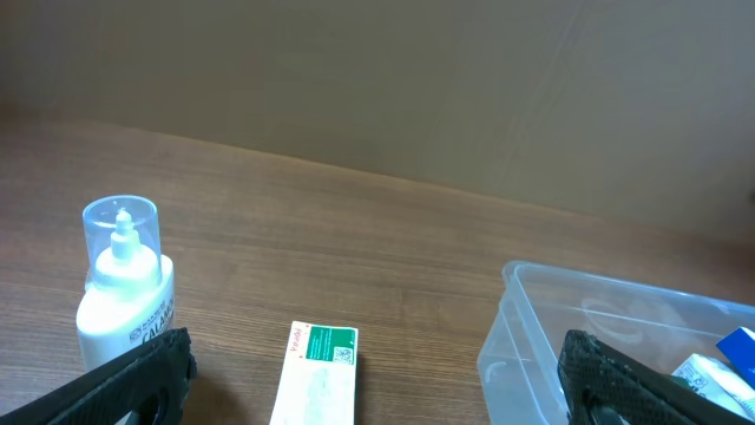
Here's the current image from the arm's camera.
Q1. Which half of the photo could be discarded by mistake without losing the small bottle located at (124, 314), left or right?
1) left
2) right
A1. 2

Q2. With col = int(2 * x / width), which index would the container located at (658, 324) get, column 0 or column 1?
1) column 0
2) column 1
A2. 2

